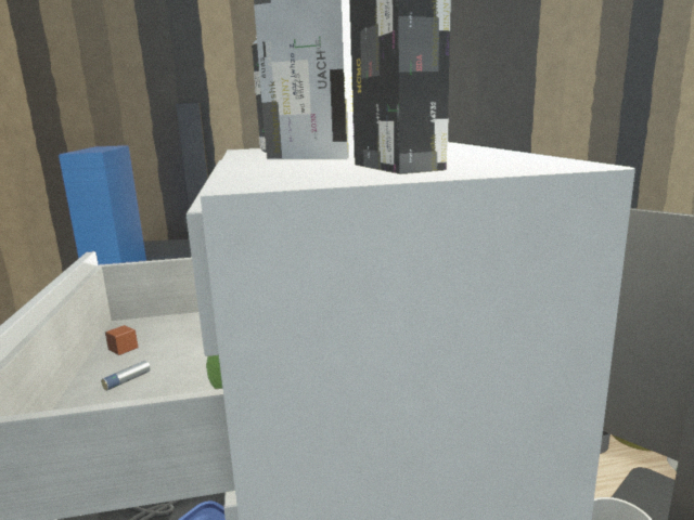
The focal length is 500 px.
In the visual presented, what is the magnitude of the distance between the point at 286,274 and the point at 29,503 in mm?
253

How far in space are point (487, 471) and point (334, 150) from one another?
1.081 feet

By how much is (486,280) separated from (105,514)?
0.63m

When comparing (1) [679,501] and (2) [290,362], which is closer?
(2) [290,362]

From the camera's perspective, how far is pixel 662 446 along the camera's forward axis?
31.13 inches

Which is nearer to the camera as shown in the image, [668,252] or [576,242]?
[576,242]

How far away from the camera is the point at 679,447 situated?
0.77 meters

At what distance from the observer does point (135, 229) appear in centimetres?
268.2

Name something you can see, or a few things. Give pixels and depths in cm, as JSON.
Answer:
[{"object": "block", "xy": [121, 340], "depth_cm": 61.9}, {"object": "box", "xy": [305, 78], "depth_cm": 50.5}, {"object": "battery", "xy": [125, 375], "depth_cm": 55.0}]

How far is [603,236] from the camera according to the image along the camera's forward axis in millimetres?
374

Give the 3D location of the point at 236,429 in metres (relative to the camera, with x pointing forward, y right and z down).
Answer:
(0.361, -0.079, 0.121)

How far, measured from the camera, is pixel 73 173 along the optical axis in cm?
220.7

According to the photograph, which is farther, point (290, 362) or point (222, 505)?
point (222, 505)

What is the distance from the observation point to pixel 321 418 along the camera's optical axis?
0.37 m

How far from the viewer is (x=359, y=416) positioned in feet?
1.24

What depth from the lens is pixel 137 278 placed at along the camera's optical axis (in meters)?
0.72

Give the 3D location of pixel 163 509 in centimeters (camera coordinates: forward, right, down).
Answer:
(68.1, -24.8, 33.7)

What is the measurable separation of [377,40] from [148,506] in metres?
0.66
